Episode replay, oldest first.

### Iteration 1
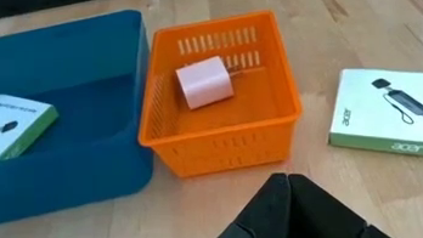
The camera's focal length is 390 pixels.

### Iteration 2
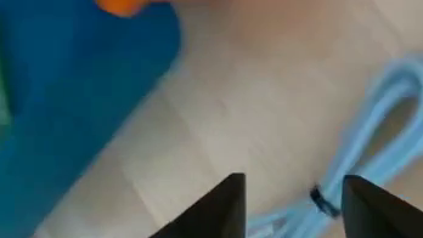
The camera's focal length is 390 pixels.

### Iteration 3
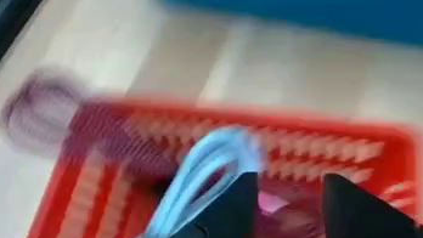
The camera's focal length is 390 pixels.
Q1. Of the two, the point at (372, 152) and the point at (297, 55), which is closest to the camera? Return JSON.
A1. {"result": "point at (372, 152)"}

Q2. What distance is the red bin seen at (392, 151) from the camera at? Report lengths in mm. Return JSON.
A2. {"result_mm": 161}

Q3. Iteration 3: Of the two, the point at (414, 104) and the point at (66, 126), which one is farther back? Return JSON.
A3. {"result": "point at (414, 104)"}

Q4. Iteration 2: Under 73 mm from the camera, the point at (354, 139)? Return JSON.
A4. {"result": false}

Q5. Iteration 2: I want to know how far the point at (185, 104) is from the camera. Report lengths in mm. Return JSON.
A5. {"result_mm": 179}

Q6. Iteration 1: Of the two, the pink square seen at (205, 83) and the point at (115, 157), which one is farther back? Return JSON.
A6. {"result": "pink square seen at (205, 83)"}

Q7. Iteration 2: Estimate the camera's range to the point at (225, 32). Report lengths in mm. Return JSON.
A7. {"result_mm": 164}

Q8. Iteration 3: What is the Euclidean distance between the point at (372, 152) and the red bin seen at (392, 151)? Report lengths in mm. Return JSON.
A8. {"result_mm": 9}

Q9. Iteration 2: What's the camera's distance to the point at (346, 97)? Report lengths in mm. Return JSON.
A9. {"result_mm": 138}

